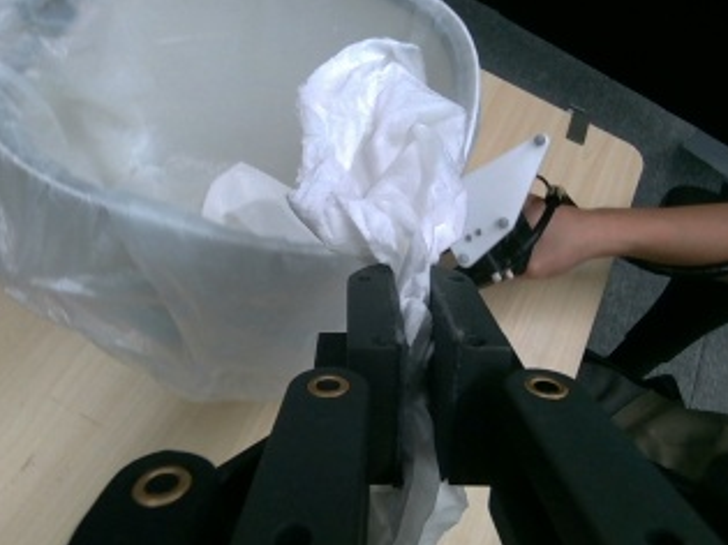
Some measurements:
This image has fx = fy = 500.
Which has the larger depth value, the point at x=40, y=229 or the wad at x=380, y=169?
Answer:
the point at x=40, y=229
For this image, determine the depth of the point at x=447, y=409.
Answer:
0.082 m
Tell me the distance between the camera and the point at x=285, y=432.
Answer:
0.062 m
How far away does the point at x=692, y=396 sit from the point where this was shot?
Answer:
1.194 m
How far away does the point at x=327, y=58 sit from the point where this was shot?
Answer:
0.297 m
What's the distance to the point at x=608, y=305 from the camera position?
Answer:
1.248 m
How far does the wad at x=380, y=169 sit from the point at x=608, y=305?
Answer:
1.290 m
